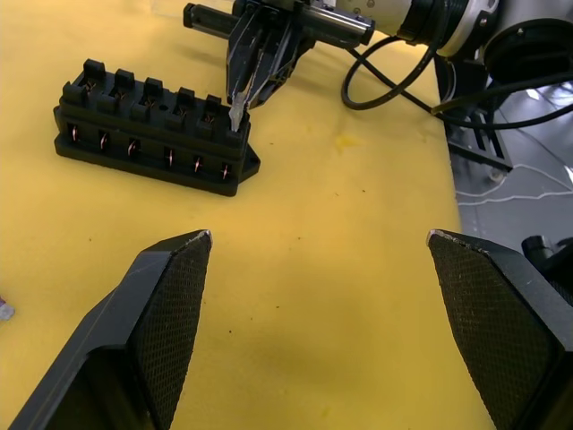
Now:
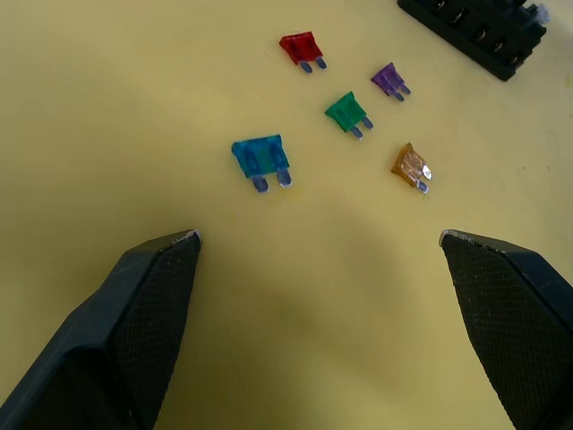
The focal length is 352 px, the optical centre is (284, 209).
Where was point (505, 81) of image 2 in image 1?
[233, 195]
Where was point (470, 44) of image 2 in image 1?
[161, 173]
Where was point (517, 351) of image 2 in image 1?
on the gripper
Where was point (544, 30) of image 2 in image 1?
[240, 133]
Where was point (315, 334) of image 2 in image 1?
out of view
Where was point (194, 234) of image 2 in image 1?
on the gripper
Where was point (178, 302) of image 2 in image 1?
on the gripper
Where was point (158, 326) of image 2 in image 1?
on the gripper
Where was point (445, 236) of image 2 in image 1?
on the gripper
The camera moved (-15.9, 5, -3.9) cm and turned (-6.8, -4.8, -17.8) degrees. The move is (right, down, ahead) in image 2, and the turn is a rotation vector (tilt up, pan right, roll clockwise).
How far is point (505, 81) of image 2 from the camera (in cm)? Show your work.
Match in image 1: (233, 195)
Lens distortion: small
With the camera's turn undone = (233, 195) rotated by (6.8, 4.8, 17.8) degrees = (275, 143)
Parallax in x = 275 - 505 = -230 px
Pixels from centre = 275 - 284 = -9 px
Depth = (focal length * move right - pixels from centre * move ahead) / parallax = (352 * (-15.9) - (-9) * (-3.9)) / (-230) = (-5596.8 - 35.1) / (-230) = -5631.9 / (-230) = 24.5 cm
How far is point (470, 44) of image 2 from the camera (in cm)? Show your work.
Match in image 1: (161, 173)
Lens distortion: small
With the camera's turn undone = (161, 173) rotated by (6.8, 4.8, 17.8) degrees = (213, 100)
Parallax in x = 213 - 470 = -257 px
Pixels from centre = 213 - 284 = -71 px
Depth = (focal length * move right - pixels from centre * move ahead) / parallax = (352 * (-15.9) - (-71) * (-3.9)) / (-257) = (-5596.8 - 276.9) / (-257) = -5873.7 / (-257) = 22.9 cm
